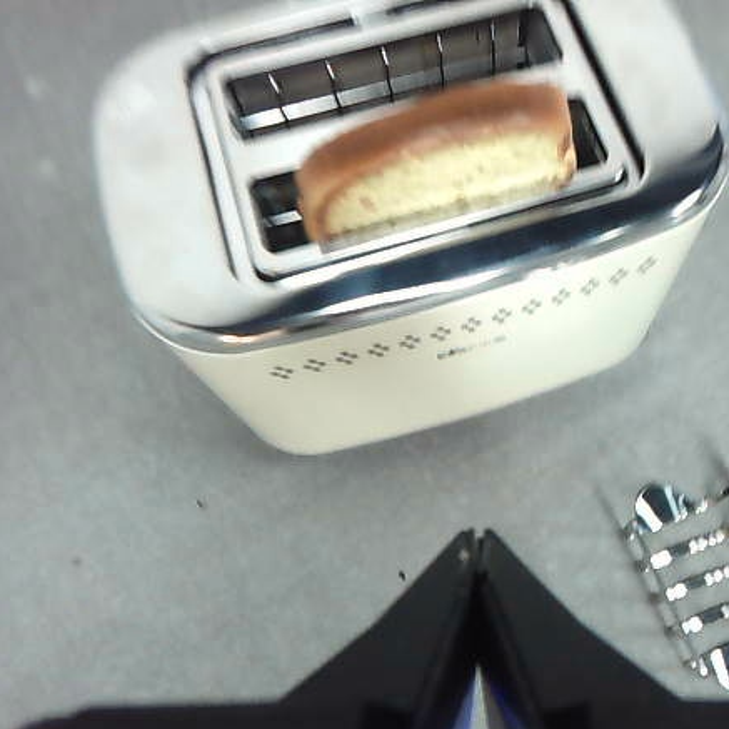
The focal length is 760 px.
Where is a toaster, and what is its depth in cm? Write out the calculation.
Location: (432, 351)
Edges: (118, 273), (723, 122)
Apparent size = √((723 − 118)² + (273 − 122)²) = 624 px
Actual size ≈ 24.1 cm
Distance = focal length × actual size / apparent size = 760 × 24.1 / 624 = 29.4 cm
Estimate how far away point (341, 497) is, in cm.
43.9
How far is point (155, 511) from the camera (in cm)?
43.7
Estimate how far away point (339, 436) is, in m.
0.40
